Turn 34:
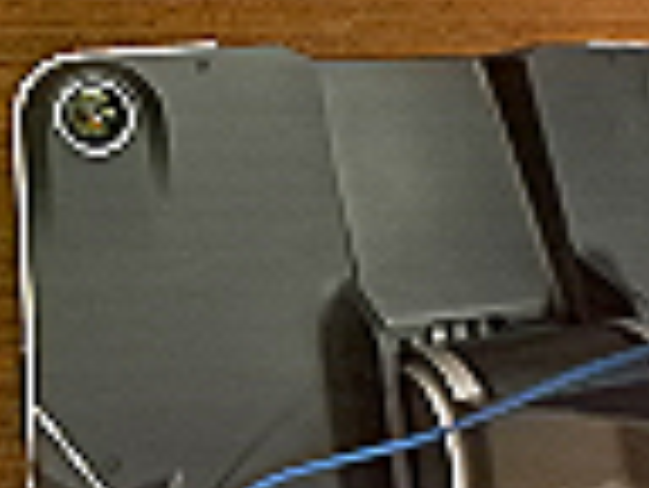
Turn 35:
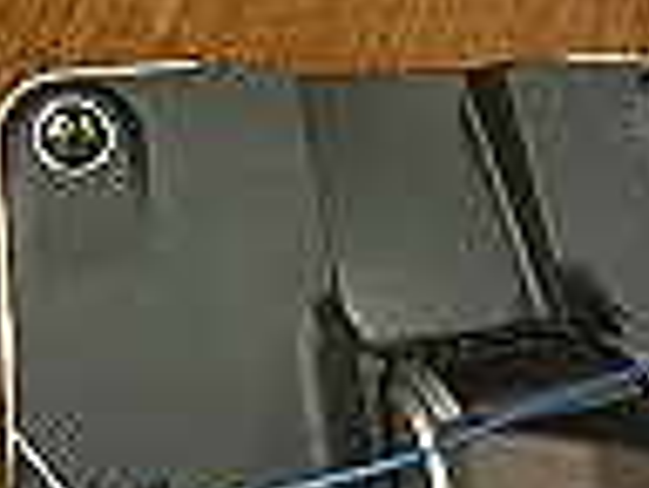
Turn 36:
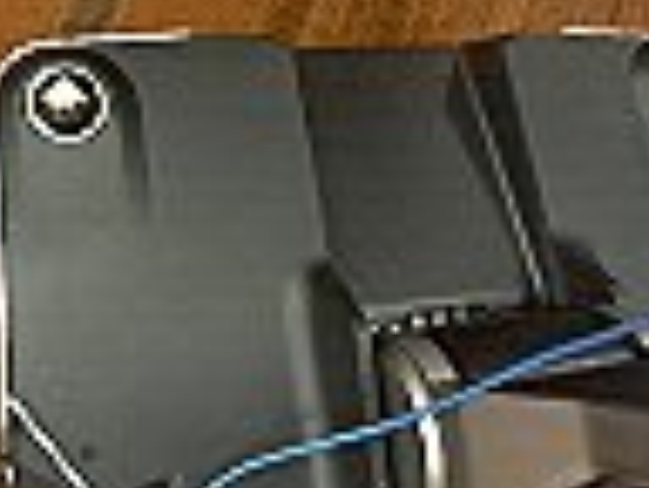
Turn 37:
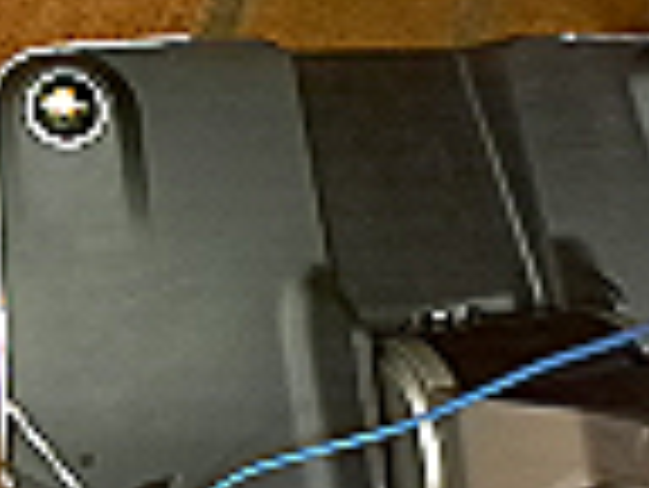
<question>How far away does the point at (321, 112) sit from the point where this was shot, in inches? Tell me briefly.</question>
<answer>That's 20.3 in.</answer>
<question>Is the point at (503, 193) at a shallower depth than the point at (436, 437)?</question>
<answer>Nope.</answer>
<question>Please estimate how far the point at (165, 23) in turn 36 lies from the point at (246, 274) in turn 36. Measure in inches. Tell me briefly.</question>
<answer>Estimated: 17.8 in.</answer>
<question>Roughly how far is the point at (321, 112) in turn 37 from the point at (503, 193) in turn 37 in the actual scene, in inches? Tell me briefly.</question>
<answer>They're about 6.8 in apart.</answer>
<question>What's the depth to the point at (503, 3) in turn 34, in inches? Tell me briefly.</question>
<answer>30.9 in or so.</answer>
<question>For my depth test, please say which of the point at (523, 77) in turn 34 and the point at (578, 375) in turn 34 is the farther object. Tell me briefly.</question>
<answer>The point at (523, 77) in turn 34, it's more distant.</answer>
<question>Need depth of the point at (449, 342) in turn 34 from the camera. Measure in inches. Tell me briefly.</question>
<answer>About 15.6 in.</answer>
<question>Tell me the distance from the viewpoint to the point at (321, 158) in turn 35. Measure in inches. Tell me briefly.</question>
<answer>Approximately 20.2 in.</answer>
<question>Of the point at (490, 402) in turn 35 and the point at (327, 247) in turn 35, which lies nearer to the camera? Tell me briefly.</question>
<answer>That's the point at (490, 402) in turn 35.</answer>
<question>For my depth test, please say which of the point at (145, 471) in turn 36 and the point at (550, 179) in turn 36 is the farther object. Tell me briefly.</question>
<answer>Probably the point at (550, 179) in turn 36.</answer>
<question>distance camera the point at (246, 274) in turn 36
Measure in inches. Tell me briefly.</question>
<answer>Close to 16.8 in.</answer>
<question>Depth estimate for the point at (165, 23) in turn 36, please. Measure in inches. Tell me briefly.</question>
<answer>Roughly 29.2 in.</answer>
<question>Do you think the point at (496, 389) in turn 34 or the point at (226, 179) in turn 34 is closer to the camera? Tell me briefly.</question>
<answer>Closer: the point at (496, 389) in turn 34</answer>
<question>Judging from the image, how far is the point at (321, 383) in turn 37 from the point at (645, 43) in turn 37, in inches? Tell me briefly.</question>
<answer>17.4 in</answer>
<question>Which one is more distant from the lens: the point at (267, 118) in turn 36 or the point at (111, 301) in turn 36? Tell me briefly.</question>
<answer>The farther one is the point at (267, 118) in turn 36.</answer>
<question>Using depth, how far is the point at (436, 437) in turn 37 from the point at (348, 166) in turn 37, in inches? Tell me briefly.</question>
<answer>Just about 9.2 in.</answer>
